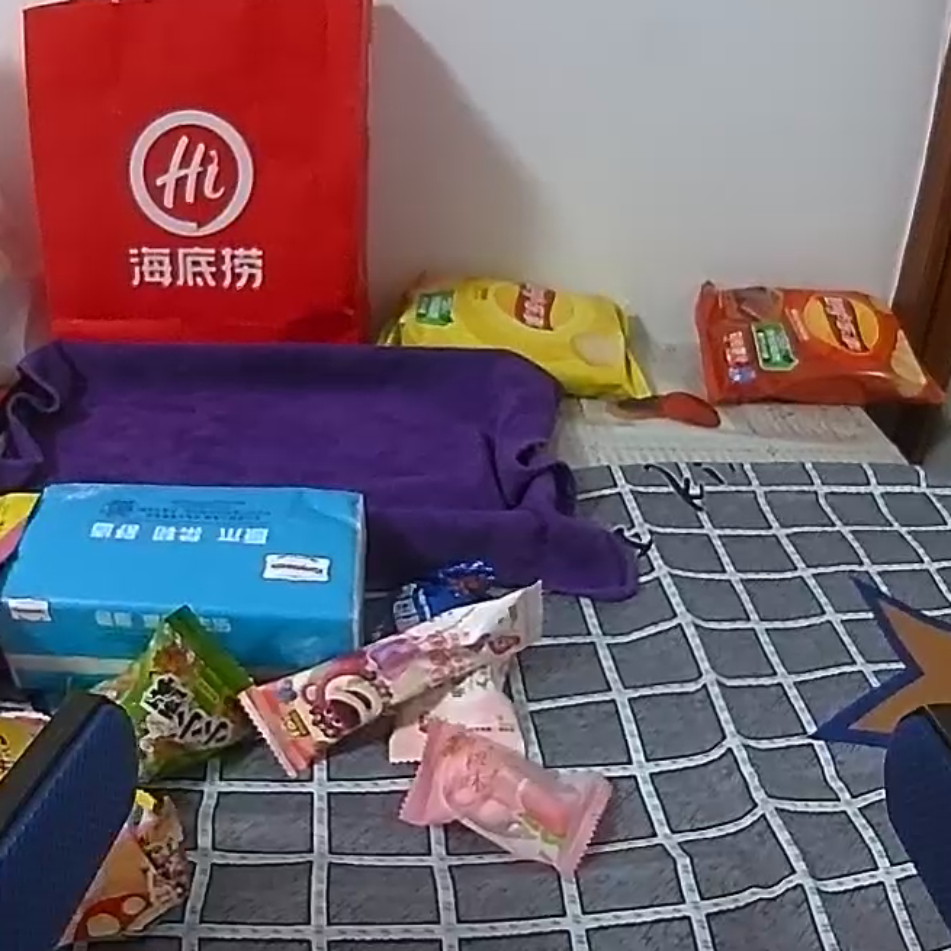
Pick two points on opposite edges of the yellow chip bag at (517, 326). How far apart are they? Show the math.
Real span: about 16.8 cm
Edge pixels: (408, 297), (635, 358)
Span in pixels = sqrt((635 - 408)^2 + (358 - 297)^2) = 235 px
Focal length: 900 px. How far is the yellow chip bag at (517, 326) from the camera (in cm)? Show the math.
Distance = focal length * real span / span in pixels = 900 * 16.8 / 235 = 64.3 cm
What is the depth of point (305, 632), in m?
0.335
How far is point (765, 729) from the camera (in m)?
0.361
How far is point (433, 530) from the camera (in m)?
0.426
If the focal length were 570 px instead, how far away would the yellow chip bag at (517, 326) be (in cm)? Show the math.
Distance = focal length * real span / span in pixels = 570 * 16.8 / 235 = 40.7 cm
